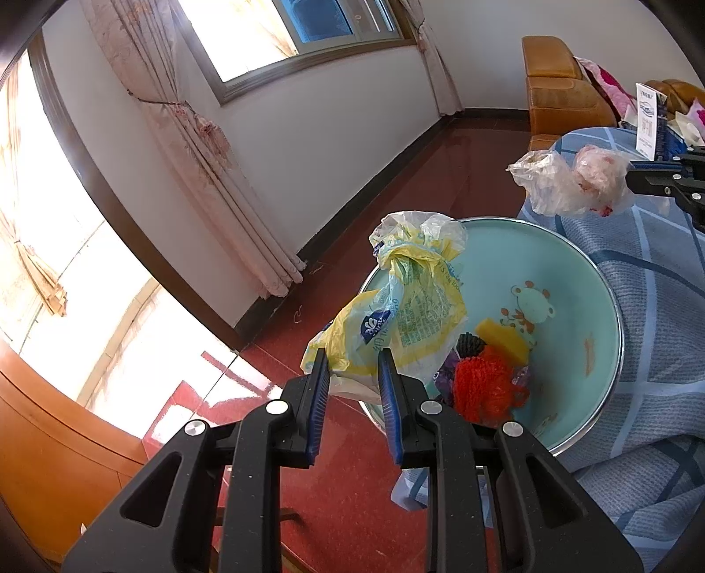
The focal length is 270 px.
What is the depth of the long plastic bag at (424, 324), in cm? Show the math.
True span ≈ 5.1 cm
Endpoints: (367, 291), (455, 342)
Apparent span = √((455 - 367)² + (342 - 291)²) = 102 px
Depth = focal length × true span / apparent span = 270 × 5.1 / 102 = 13.5 cm
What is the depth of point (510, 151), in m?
1.509
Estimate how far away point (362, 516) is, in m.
0.558
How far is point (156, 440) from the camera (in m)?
0.950
